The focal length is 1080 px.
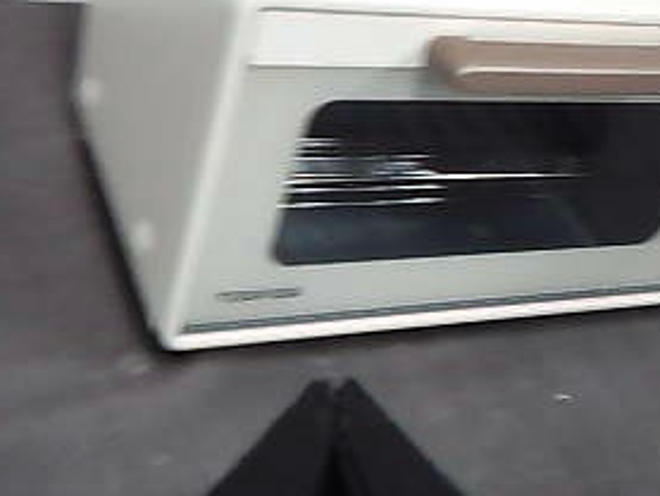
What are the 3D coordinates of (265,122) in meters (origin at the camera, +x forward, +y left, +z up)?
(0.417, 0.025, 0.049)

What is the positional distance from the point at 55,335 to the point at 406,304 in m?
0.167

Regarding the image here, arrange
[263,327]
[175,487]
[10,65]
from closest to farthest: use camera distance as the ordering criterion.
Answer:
[175,487], [263,327], [10,65]

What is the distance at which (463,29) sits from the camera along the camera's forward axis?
0.419 meters

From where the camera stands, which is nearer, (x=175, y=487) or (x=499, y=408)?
(x=175, y=487)

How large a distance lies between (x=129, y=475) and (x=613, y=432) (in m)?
0.244

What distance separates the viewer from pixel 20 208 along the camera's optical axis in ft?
1.884

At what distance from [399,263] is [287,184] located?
86 millimetres

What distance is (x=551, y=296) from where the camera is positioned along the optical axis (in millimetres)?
571

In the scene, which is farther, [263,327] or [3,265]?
[3,265]

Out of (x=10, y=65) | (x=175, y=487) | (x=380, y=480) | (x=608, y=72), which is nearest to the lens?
(x=380, y=480)

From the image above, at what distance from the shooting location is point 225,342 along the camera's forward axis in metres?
0.492

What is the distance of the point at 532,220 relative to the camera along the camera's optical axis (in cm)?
53.0

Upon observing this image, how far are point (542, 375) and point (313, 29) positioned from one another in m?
0.259

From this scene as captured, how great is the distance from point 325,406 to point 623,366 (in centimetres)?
50.0

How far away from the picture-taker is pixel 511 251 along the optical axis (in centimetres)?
53.2

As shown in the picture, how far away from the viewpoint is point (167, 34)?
1.471ft

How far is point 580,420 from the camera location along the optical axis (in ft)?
1.811

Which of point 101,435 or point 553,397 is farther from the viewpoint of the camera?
point 553,397

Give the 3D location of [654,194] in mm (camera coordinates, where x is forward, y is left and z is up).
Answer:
(546, -164, 27)

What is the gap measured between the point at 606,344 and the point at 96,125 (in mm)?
303

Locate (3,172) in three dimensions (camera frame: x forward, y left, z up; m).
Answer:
(0.594, 0.179, 0.041)

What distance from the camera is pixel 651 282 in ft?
1.941
